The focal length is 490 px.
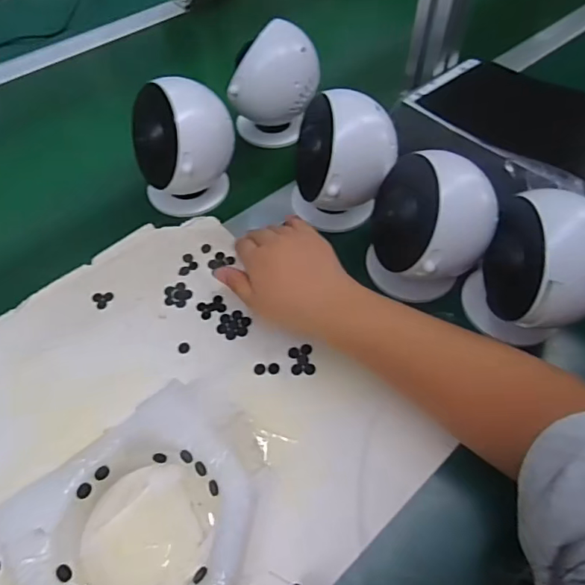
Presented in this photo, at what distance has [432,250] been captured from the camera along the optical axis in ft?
1.246

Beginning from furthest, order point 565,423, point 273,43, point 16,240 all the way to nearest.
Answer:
point 16,240, point 273,43, point 565,423

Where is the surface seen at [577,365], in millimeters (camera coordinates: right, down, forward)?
(291, 74, 502)

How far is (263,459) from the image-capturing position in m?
0.370

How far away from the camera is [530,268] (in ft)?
1.197

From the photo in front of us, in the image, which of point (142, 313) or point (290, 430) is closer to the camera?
point (290, 430)

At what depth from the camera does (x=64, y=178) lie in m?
1.105

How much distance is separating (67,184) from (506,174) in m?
0.970

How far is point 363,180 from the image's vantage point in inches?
17.42

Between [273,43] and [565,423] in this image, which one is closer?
[565,423]

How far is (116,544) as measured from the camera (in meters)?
0.341

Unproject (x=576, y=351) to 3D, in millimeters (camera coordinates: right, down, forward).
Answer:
(288, 60, 499)

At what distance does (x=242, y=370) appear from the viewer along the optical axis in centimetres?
41.4

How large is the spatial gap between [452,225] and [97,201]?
990 millimetres

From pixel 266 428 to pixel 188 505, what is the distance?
0.078m

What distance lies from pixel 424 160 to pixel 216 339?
0.231m

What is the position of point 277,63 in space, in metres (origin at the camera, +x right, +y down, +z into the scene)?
(-0.015, -0.238, 0.511)

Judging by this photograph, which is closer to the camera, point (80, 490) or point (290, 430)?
point (80, 490)

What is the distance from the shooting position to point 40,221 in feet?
3.633

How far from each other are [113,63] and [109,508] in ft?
3.209

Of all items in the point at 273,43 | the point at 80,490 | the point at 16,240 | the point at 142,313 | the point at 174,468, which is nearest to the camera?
the point at 80,490

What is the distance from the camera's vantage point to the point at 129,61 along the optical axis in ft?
3.464

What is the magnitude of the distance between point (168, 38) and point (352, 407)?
965 millimetres
